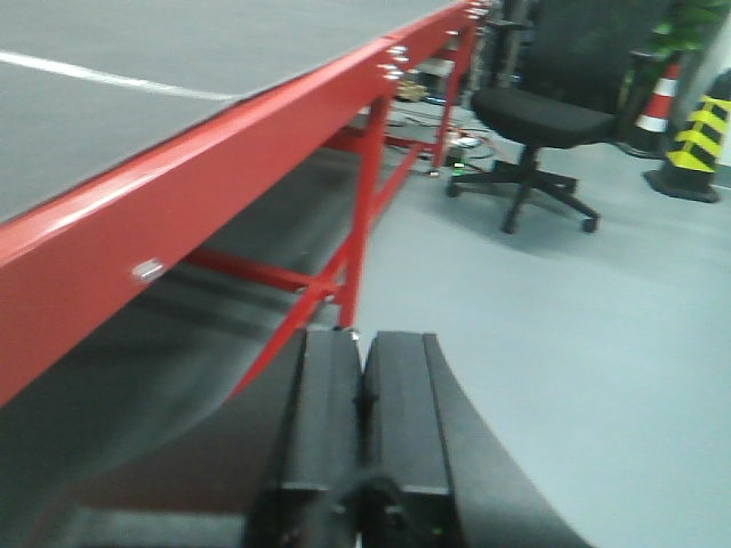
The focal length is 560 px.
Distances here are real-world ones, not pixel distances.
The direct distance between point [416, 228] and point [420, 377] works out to 7.0 feet.
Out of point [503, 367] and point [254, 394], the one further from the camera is point [503, 367].
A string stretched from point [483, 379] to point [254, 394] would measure 4.9 feet.
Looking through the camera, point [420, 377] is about 0.3 feet away.
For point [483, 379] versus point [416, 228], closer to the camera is point [483, 379].
